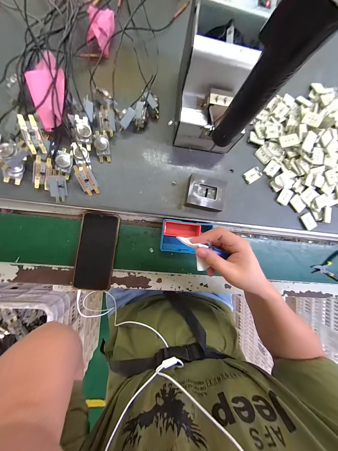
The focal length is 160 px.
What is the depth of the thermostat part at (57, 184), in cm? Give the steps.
Edge pixels: (54, 169), (59, 202)
Physical size ≈ 6.3 cm
Size in pixels = sqrt((59 - 54)^2 + (202 - 169)^2) = 33 px
Distance = focal length * physical size / size in pixels = 160 * 6.3 / 33 = 30.5 cm
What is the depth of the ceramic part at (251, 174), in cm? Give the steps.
Edge pixels: (245, 182), (261, 172)
Physical size ≈ 4.4 cm
Size in pixels = sqrt((261 - 245)^2 + (182 - 172)^2) = 19 px
Distance = focal length * physical size / size in pixels = 160 * 4.4 / 19 = 37.1 cm
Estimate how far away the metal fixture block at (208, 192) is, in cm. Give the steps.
Edge pixels: (187, 189), (225, 196)
Physical size ≈ 8.4 cm
Size in pixels = sqrt((225 - 187)^2 + (196 - 189)^2) = 39 px
Distance = focal length * physical size / size in pixels = 160 * 8.4 / 39 = 34.5 cm
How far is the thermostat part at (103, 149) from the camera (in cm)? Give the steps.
Edge pixels: (98, 131), (101, 163)
Physical size ≈ 6.4 cm
Size in pixels = sqrt((101 - 98)^2 + (163 - 131)^2) = 32 px
Distance = focal length * physical size / size in pixels = 160 * 6.4 / 32 = 32.0 cm
